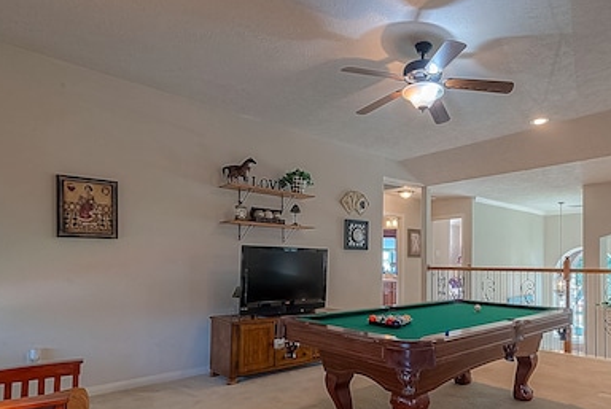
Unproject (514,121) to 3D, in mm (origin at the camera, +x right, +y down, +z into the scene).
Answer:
(2257, -884, 4106)

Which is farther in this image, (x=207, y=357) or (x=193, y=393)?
(x=207, y=357)

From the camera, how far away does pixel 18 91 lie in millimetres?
3583

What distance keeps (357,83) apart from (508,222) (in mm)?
6253

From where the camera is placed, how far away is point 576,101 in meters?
3.45

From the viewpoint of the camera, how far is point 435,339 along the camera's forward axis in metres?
1.85

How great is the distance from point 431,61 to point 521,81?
128 centimetres

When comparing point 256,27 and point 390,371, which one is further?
point 256,27

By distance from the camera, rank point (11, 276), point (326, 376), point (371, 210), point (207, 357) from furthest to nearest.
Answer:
point (371, 210)
point (207, 357)
point (11, 276)
point (326, 376)

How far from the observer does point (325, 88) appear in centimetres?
372

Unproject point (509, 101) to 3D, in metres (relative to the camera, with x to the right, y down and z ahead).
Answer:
(1.92, -0.96, 3.61)

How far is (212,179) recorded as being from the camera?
14.2ft

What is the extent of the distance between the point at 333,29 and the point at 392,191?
4.66 metres

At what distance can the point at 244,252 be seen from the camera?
3.97 metres

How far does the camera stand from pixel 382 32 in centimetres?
276

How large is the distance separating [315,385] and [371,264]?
2.22 meters

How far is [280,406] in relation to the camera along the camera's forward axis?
2999mm

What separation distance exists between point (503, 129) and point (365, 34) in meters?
2.44

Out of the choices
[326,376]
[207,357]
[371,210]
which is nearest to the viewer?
[326,376]

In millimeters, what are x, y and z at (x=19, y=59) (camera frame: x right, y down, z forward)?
(-2016, -1009, 3617)

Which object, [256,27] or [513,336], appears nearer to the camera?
[513,336]

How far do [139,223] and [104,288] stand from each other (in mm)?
618

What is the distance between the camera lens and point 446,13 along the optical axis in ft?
8.08
